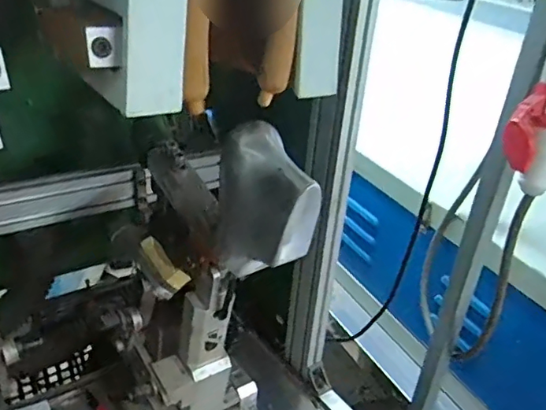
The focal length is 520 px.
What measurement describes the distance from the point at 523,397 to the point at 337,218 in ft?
1.546

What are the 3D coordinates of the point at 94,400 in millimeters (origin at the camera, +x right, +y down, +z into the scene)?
(-262, 289, 767)

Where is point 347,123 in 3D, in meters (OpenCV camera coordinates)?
(0.090, -0.097, 0.639)

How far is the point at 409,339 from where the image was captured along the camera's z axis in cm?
107.9

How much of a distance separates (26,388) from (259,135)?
1.937ft

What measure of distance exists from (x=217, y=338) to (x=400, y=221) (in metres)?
0.548

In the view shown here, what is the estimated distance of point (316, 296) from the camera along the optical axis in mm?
770

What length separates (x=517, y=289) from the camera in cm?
80.1

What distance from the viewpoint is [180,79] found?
0.410 m

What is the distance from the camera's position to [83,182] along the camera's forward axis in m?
0.777

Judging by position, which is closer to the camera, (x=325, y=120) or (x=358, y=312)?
(x=325, y=120)

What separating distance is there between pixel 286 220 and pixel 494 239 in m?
0.507

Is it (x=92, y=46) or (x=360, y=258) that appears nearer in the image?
(x=92, y=46)

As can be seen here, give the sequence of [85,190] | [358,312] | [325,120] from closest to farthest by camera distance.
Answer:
[325,120], [85,190], [358,312]

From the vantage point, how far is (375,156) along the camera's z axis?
1063 mm

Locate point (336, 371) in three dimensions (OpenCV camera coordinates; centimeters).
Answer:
(14.6, 38.1, 116.2)

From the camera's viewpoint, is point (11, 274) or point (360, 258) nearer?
point (11, 274)

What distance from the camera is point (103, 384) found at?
80.4cm

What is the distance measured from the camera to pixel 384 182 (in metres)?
1.077

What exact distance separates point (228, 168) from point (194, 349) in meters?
0.288

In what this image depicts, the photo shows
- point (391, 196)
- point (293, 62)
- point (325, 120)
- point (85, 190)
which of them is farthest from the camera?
point (391, 196)

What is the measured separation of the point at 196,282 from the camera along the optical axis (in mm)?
619

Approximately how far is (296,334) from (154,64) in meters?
0.549
